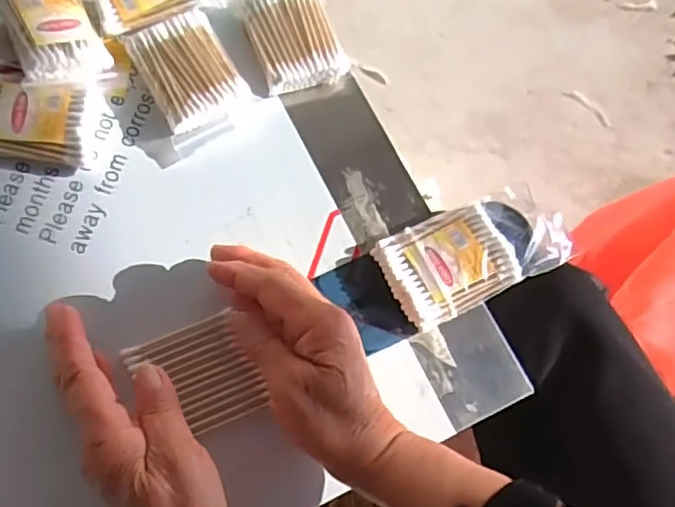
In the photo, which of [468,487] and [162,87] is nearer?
[468,487]

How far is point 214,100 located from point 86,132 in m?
0.086

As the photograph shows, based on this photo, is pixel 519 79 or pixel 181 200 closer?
pixel 181 200

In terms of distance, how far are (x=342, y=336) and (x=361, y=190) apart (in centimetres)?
13.8

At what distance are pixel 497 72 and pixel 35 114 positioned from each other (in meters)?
0.811

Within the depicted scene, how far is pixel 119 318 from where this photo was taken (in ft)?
1.217

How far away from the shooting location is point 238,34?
0.435 m

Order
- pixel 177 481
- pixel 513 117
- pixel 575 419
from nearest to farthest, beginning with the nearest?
pixel 177 481 → pixel 575 419 → pixel 513 117

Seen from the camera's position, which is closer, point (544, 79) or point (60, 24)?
point (60, 24)

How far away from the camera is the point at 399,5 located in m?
1.073

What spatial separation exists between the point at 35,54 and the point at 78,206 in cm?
9.8

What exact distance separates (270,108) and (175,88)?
0.065 m

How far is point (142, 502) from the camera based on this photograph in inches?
10.60

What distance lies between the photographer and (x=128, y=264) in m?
0.385

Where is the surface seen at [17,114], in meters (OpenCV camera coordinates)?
(-0.202, -0.087, 0.383)

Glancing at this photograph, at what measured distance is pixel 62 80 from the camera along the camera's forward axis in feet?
1.312

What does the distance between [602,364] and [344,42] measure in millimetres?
779

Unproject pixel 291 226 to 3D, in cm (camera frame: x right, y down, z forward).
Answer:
(-3.1, -1.8, 41.0)

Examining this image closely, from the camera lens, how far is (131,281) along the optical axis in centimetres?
38.1

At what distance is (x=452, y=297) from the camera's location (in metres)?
0.395

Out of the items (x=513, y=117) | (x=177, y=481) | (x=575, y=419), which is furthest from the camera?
(x=513, y=117)

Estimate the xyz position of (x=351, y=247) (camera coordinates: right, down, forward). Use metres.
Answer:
(0.009, -0.004, 0.409)

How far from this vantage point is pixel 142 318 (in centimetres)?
37.4
